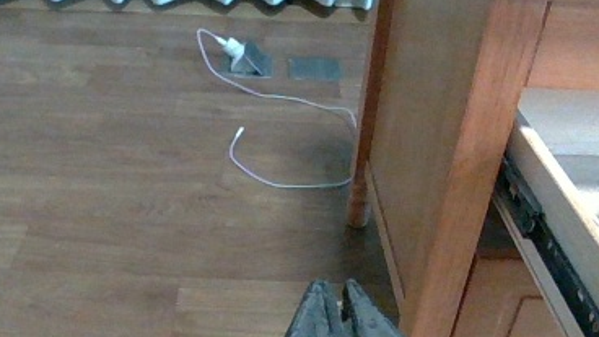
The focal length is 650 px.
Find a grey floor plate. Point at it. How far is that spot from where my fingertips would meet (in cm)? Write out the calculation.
Where the fingertips would meet: pixel (316, 316), depth ≈ 10.2 cm
Grey floor plate: pixel (313, 69), depth ≈ 146.3 cm
Ahead = object depth − fingertip depth = 146.3 − 10.2 = 136.1 cm
Right of the fingertips ≈ 11.2 cm
Down from the fingertips ≈ -27.1 cm
Total distance = √(ahead² + right² + down²) = √(136.1² + 11.2² + (-27.1)²) = 139.2 cm
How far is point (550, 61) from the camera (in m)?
0.427
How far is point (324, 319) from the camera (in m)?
0.088
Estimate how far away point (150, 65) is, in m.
1.450
